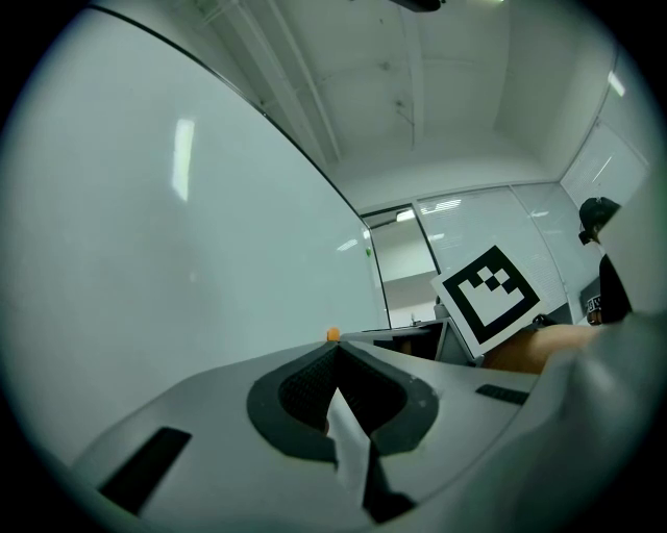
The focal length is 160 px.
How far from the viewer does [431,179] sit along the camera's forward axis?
1.399 m

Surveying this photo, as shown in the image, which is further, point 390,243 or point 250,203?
point 390,243

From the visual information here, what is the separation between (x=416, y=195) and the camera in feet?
4.574

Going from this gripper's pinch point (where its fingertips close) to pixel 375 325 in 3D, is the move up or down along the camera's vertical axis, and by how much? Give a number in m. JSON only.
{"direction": "down", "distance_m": 0.112}

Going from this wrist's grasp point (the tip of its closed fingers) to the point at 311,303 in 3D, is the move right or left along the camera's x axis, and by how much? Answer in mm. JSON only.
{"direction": "left", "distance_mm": 41}

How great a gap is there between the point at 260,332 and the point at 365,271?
370 millimetres

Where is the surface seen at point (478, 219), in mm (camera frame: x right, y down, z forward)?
(1326, -425, 1118)

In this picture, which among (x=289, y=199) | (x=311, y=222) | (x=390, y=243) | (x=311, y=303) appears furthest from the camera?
(x=390, y=243)

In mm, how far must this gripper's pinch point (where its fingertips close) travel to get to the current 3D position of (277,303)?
92

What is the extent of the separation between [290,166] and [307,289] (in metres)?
0.240

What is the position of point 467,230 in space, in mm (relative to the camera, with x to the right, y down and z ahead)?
(1171, -306, 1132)

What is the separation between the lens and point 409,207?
139.2 centimetres

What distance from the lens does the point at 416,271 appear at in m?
2.861

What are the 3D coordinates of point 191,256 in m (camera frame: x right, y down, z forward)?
(-0.115, -0.007, 0.101)

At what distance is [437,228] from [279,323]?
58.68 inches

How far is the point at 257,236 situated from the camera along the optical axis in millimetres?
169

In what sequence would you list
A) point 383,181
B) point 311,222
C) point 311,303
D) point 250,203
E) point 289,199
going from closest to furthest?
point 250,203, point 311,303, point 289,199, point 311,222, point 383,181

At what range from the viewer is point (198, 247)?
108 millimetres

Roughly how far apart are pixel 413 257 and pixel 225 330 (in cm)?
326.0

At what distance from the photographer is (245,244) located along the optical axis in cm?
15.1

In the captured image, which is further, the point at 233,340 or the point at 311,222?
the point at 311,222

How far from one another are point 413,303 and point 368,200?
2.351m

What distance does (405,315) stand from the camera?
9.602 ft

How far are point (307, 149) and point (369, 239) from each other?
174.5 cm

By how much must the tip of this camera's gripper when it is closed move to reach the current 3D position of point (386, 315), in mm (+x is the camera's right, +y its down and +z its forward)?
(168, 122, 402)

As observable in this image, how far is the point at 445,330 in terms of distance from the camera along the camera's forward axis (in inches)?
3.71

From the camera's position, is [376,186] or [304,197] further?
[376,186]
